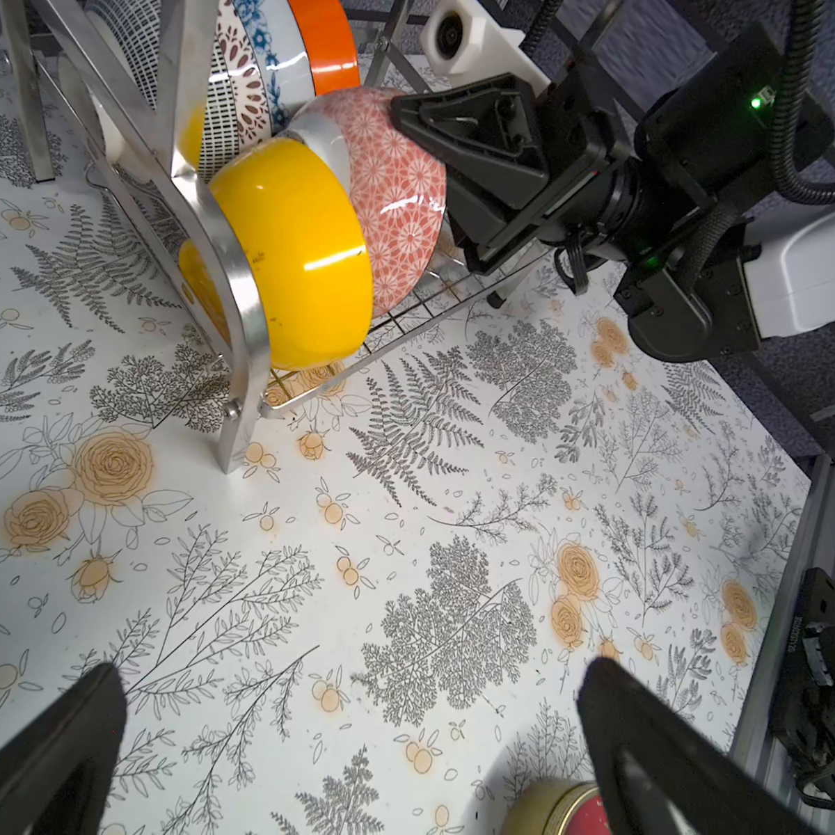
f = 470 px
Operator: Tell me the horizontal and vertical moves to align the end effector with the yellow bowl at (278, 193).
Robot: left: 3.0 centimetres; up: 7.6 centimetres
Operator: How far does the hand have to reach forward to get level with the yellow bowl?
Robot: 16.4 centimetres
